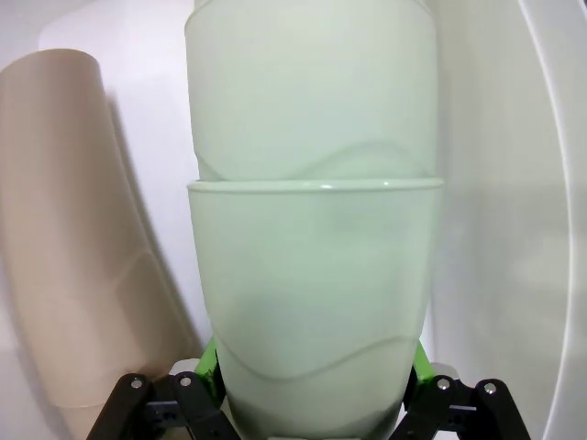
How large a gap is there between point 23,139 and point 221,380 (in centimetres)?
12.5

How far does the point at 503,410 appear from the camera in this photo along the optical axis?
0.070 meters

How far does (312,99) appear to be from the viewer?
0.060m

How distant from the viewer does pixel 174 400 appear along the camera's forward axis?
86mm

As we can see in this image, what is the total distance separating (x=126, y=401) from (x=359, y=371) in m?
0.067

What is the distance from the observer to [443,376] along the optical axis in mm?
92

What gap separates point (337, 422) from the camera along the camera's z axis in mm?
83

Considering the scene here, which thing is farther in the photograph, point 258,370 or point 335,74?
point 258,370

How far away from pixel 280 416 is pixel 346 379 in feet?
0.081

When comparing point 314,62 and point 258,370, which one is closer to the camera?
point 314,62

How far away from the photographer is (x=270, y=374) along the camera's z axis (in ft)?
0.256

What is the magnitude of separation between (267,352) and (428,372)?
5.8 cm

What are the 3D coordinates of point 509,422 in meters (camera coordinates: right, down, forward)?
(0.061, 0.054, 0.066)

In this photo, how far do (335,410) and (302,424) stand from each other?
0.012m

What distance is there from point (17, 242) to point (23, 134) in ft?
0.148

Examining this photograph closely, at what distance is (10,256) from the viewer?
3.97 inches

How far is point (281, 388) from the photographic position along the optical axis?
7.9cm

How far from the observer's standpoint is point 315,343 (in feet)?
0.238

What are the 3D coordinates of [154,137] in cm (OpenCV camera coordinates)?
(-8.0, -5.4, 17.4)

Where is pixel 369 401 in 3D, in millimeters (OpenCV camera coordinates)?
(21, 48, 82)
